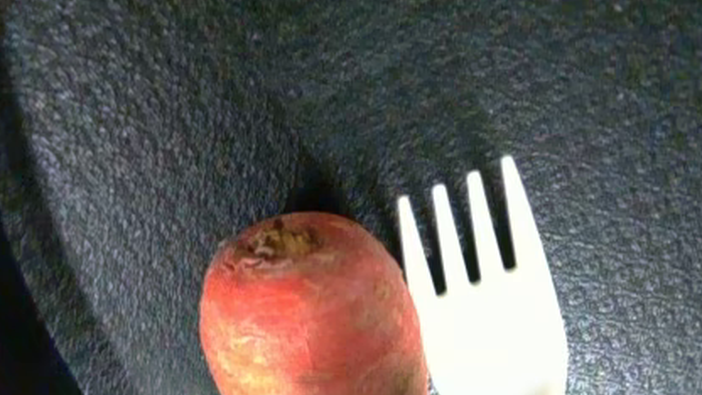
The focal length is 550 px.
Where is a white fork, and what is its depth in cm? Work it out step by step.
Pixel: (493, 336)
Edges: (440, 394), (566, 363)
Size in the image = √((566 - 440)² + (394 - 363)²) = 130 px
True size ≈ 2.6 cm
Depth = focal length × true size / size in the image = 550 × 2.6 / 130 = 11.0 cm
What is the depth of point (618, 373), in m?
0.11
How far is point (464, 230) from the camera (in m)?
0.10
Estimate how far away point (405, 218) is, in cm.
9.4
